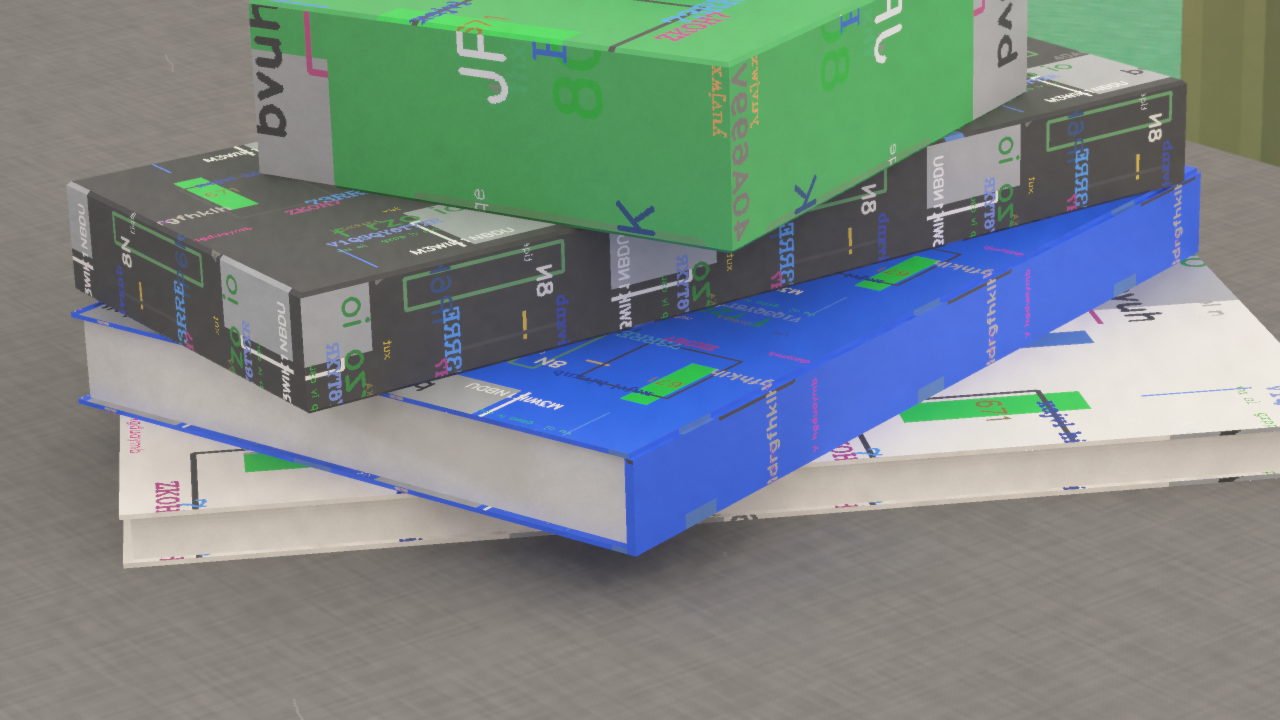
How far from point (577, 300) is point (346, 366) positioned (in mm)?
52

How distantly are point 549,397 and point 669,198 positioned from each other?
1.73 inches

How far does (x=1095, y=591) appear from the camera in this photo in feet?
2.062

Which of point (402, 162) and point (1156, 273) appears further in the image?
point (1156, 273)

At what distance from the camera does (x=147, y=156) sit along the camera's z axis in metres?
0.912

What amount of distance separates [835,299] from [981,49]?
2.69 inches

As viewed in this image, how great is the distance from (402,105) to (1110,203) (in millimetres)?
166

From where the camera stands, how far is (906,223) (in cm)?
71.4

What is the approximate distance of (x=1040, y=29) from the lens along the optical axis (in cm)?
407.4

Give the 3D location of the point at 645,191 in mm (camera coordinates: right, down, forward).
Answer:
(1, -32, 651)

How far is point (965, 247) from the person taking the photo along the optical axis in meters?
0.722

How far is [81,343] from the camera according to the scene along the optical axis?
2.535 ft

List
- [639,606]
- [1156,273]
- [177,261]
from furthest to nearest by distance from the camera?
[1156,273], [177,261], [639,606]

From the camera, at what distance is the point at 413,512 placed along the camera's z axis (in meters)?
0.657

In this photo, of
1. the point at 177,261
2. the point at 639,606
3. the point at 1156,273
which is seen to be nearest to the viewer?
the point at 639,606

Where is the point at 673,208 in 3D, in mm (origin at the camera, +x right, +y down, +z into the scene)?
(6, -29, 649)

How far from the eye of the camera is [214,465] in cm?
67.0

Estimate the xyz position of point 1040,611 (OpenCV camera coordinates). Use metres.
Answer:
(0.072, 0.045, 0.621)

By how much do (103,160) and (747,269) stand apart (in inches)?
10.81

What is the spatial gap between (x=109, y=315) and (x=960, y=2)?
186 mm

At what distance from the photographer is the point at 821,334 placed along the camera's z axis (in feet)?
2.208

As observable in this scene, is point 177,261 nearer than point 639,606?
No

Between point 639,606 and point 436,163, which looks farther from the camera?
point 436,163
